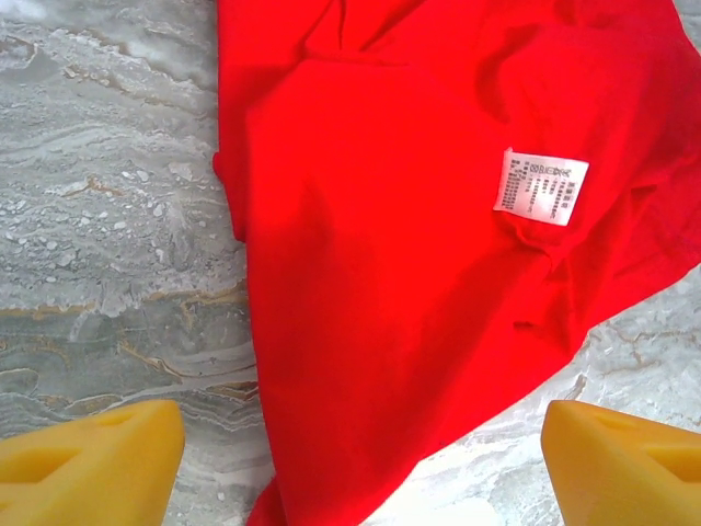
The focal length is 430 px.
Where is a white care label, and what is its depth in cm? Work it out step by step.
Pixel: (539, 186)
Edge pixels: (501, 179), (577, 194)
Size in pixels = sqrt((577 - 501)**2 + (194 - 179)**2) = 77 px
Physical size ~ 3.3 cm
Distance = focal length * physical size / size in pixels = 430 * 3.3 / 77 = 18.4 cm
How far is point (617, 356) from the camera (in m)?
0.238
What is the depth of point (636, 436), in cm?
7.2
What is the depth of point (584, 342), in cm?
23.3
